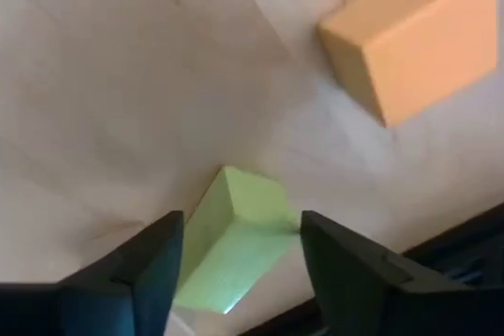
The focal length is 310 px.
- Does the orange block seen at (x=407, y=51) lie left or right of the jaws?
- Right!
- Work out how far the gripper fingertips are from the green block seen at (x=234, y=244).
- The green block seen at (x=234, y=244) is 9 mm away.
